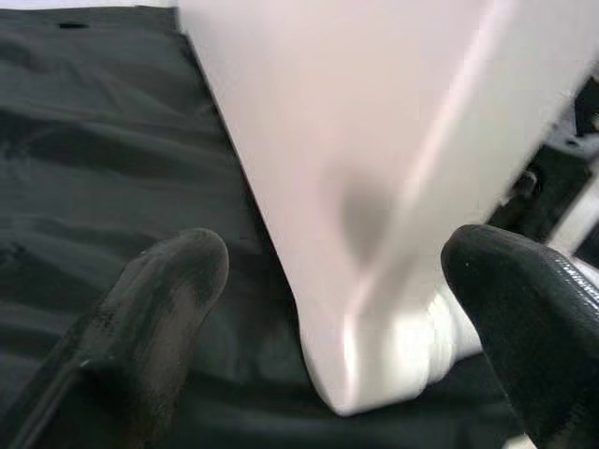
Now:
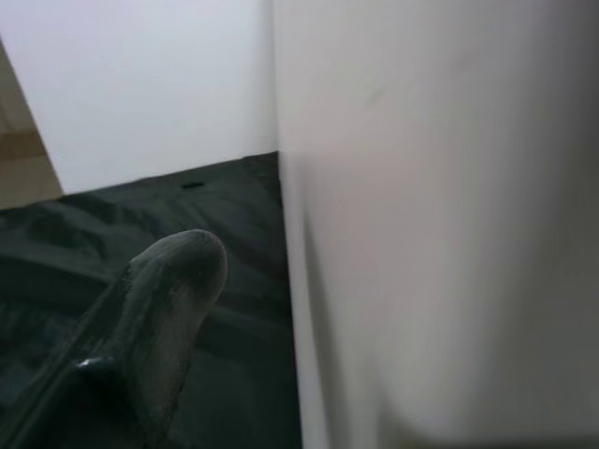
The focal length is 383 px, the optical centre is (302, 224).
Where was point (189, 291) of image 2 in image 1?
on the gripper
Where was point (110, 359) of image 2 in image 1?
on the gripper
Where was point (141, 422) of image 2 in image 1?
on the gripper
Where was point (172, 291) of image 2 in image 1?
on the gripper
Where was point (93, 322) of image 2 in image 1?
on the gripper
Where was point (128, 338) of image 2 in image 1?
on the gripper
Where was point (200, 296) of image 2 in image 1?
on the gripper
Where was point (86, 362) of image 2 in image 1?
on the gripper
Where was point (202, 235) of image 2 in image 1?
on the gripper
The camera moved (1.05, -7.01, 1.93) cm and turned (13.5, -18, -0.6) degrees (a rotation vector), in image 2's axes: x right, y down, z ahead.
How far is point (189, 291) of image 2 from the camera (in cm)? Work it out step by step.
Same point in image 1: it moves with the camera, so can't triangulate
Depth by eye ≈ 7.5 cm
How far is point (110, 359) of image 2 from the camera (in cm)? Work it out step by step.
Same point in image 1: it moves with the camera, so can't triangulate
Depth by eye ≈ 5.6 cm
